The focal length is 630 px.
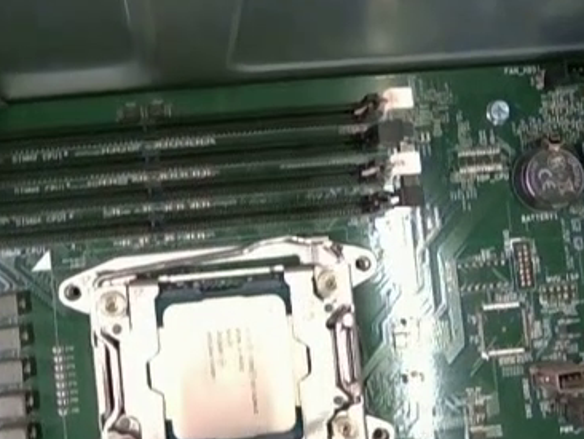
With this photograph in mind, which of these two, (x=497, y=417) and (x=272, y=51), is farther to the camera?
(x=497, y=417)

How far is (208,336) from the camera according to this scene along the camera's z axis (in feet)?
0.631

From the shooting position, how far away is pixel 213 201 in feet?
0.667

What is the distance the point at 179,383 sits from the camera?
190 mm

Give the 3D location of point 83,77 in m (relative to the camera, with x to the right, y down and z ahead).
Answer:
(-0.066, -0.045, 0.196)

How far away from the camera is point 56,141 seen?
0.197 m

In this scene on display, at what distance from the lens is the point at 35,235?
0.194 m

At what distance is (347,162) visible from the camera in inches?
8.28

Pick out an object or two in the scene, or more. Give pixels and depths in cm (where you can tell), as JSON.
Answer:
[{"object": "silver cpu cover", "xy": [125, 359], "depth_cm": 19.0}, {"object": "thin wire lever", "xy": [232, 251]}]

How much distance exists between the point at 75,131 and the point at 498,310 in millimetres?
151

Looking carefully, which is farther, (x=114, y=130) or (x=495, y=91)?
(x=495, y=91)

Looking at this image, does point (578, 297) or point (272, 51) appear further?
point (578, 297)

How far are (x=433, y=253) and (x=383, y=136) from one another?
44 mm

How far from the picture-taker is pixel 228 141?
8.13 inches

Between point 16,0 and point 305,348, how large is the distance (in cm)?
12.8

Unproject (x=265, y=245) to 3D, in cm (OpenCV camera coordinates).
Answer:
(-0.9, 0.8, 20.4)

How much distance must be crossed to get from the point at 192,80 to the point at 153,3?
0.053 m

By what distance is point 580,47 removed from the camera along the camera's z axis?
0.224 m
